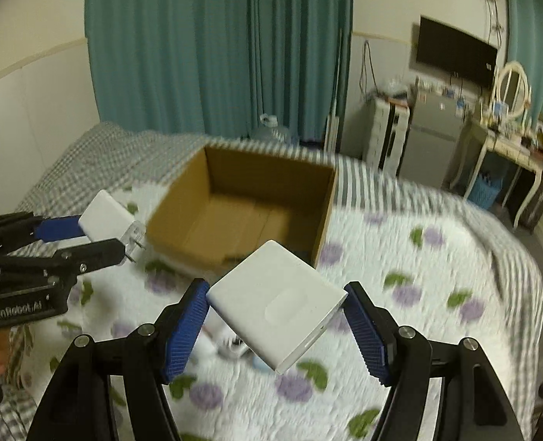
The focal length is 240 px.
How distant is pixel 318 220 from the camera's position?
0.401 metres

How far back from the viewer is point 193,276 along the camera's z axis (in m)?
0.324

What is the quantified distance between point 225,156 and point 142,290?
0.251 metres

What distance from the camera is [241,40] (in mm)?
1650

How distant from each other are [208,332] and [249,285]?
0.217 m

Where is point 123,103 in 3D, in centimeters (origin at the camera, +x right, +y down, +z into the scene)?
(-76.7, -60.3, 95.3)

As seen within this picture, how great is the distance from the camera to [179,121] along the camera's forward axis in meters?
1.352

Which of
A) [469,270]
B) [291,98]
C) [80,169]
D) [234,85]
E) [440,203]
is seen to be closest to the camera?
[469,270]

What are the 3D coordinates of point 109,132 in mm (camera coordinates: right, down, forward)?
(-673, -363, 773)

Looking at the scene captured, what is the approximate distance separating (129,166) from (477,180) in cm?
212.5

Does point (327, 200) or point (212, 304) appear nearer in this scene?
point (212, 304)

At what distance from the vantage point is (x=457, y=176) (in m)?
1.626

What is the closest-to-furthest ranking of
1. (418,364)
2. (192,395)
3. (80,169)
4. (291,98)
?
(418,364)
(192,395)
(80,169)
(291,98)

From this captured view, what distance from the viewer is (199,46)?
48.96 inches

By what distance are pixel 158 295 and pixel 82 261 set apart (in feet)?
0.773

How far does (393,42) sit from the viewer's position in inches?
52.40

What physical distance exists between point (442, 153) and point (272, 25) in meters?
1.807

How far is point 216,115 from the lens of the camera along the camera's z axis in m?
1.690

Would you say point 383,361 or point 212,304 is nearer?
point 383,361

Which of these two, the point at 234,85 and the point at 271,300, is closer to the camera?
the point at 271,300

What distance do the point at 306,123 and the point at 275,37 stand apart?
90.0 cm

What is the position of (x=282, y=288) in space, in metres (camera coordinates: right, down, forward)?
(0.005, 0.031, 0.106)

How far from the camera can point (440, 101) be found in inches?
47.13
